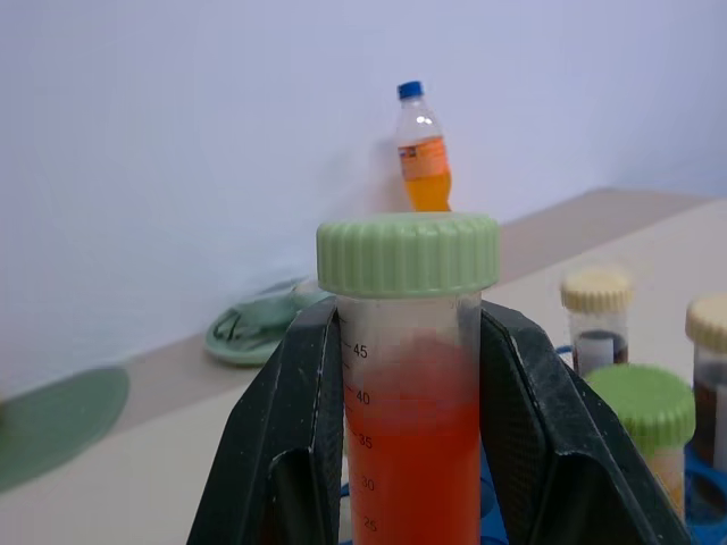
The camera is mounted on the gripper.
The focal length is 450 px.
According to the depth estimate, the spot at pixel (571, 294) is 23.2 cm from the camera.
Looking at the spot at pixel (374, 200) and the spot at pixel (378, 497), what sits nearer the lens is the spot at pixel (378, 497).
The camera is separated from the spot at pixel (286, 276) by 64.9 cm.
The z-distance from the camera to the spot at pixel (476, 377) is 8.5 cm.
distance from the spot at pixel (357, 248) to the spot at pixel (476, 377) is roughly 3.4 cm
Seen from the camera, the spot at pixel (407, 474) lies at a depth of 8.6 cm.
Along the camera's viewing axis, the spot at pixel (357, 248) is 7.5 cm out.
